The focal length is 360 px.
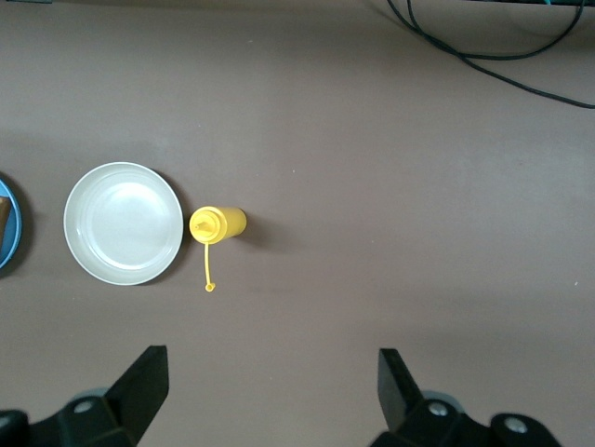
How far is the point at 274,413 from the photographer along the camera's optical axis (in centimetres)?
60.2

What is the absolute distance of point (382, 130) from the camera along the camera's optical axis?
567 mm

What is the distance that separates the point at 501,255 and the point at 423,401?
540mm

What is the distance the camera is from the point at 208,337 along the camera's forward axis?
0.60m

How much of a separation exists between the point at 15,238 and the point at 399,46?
0.70m

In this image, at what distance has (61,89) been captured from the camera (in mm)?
592

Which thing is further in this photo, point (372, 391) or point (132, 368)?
point (372, 391)

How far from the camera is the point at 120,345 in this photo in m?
0.61

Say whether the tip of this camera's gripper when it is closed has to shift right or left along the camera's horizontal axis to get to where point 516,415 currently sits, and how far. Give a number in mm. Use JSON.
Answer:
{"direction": "right", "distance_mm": 71}

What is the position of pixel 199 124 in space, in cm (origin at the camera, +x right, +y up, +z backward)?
(-16.3, 16.3, -58.2)

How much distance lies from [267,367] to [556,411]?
0.47 metres

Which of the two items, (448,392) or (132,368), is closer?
(132,368)

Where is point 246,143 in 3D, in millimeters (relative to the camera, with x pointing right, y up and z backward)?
(-85, 130, -579)

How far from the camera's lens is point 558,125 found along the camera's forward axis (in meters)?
0.55

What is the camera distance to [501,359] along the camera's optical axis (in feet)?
1.89

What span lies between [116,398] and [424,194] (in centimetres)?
53.3

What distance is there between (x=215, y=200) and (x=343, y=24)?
345mm

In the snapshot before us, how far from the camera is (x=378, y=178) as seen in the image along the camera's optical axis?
1.875 ft

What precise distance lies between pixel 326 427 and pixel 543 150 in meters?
0.57

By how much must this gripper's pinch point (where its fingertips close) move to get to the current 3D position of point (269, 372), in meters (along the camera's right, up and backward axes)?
(-0.040, -0.185, -0.435)

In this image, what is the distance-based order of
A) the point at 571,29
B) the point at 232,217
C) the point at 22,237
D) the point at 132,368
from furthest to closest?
the point at 22,237 → the point at 571,29 → the point at 232,217 → the point at 132,368

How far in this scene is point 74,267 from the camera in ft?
1.99

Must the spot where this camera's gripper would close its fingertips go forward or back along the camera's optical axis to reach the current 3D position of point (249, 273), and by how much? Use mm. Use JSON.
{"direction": "forward", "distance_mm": 426}

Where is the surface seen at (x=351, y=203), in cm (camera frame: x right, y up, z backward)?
(8.3, 3.4, -57.5)

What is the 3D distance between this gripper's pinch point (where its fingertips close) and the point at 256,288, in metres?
0.43

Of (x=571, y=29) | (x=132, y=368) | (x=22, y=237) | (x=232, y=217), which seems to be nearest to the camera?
(x=132, y=368)

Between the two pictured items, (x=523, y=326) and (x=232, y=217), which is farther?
(x=523, y=326)
